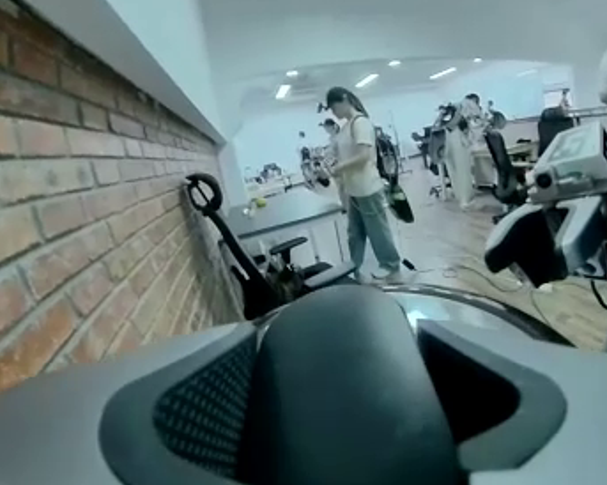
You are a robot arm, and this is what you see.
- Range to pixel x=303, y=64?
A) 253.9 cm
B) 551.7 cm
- A
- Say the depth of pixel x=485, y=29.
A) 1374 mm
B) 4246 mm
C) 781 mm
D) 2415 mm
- D
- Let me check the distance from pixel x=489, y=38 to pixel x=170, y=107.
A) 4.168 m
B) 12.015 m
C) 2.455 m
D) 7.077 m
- A
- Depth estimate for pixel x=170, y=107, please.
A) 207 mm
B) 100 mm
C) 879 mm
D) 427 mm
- C
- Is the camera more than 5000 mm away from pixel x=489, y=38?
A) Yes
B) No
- B
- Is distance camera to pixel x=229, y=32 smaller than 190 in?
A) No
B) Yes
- B
